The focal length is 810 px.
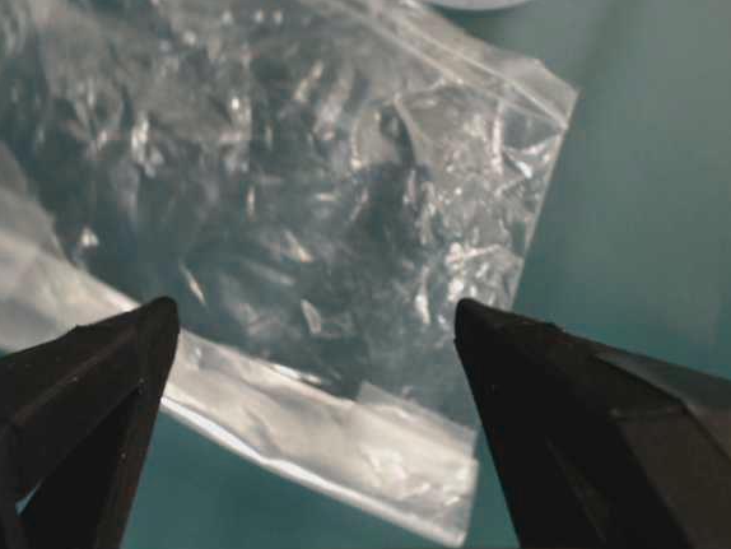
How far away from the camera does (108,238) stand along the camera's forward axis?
0.942 ft

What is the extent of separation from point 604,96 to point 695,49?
7.7cm

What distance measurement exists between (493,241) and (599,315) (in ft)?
0.197

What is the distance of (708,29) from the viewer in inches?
17.48

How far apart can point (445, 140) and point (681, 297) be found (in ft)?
0.452

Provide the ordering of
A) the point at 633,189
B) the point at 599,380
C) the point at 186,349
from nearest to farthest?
the point at 599,380
the point at 186,349
the point at 633,189

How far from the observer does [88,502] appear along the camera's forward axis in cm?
12.0

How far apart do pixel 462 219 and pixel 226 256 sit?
0.105 m

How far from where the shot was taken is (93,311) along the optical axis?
27.8 centimetres

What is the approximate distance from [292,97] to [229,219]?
6.1 cm

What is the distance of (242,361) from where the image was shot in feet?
0.965

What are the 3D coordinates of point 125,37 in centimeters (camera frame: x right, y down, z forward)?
(-9.2, -9.1, 30.8)

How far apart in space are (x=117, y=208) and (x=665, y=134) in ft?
0.891

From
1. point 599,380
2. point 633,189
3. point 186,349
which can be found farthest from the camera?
point 633,189

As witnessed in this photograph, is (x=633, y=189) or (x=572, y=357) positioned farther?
(x=633, y=189)

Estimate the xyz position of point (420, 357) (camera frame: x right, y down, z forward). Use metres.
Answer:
(0.022, 0.033, 0.322)

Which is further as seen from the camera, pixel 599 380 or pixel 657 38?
pixel 657 38

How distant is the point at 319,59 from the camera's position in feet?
1.116

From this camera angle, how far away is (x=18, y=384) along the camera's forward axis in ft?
0.303

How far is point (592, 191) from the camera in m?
0.380

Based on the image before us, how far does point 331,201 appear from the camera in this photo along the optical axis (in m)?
0.325

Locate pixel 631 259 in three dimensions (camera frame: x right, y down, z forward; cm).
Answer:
(12.3, -0.7, 37.9)

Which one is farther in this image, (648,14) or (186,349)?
(648,14)
